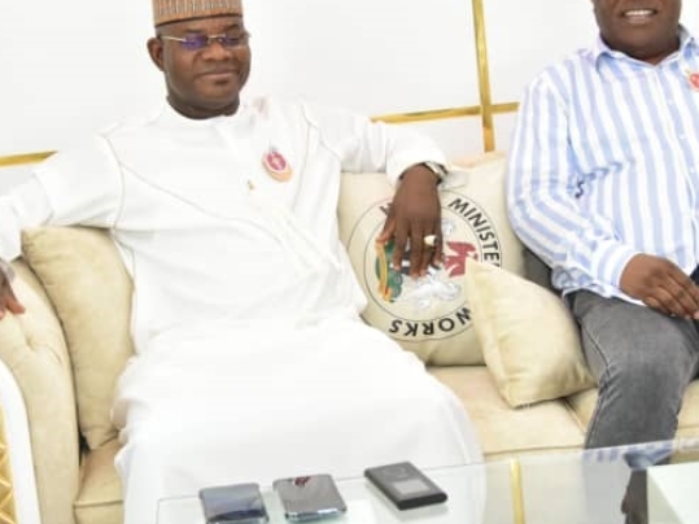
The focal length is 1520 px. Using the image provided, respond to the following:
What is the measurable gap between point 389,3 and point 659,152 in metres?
0.83

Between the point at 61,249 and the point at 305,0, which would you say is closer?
the point at 61,249

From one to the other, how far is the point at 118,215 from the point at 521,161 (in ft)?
2.76

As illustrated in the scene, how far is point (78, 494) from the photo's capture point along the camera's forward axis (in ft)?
9.19

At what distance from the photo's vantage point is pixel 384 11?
3.60m

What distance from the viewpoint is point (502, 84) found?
364 cm

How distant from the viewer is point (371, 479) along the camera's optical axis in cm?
229

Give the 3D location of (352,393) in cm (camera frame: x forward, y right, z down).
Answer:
(273, 0, 24)

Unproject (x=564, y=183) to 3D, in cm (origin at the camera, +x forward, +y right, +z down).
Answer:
(312, 45, -16)

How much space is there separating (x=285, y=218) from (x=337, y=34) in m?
0.66

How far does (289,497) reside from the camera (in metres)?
2.27

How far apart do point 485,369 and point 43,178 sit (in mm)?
994

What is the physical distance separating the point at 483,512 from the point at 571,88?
1272mm

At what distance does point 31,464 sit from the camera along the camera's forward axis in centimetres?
275

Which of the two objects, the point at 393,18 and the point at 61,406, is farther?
the point at 393,18

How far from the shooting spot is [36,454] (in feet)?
9.05

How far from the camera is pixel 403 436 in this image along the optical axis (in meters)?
2.72

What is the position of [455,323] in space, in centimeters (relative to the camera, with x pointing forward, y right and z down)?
(314, 22, 13)

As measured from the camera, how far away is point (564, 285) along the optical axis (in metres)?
3.09

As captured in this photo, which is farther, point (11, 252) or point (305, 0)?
point (305, 0)

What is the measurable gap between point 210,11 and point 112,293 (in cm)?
61
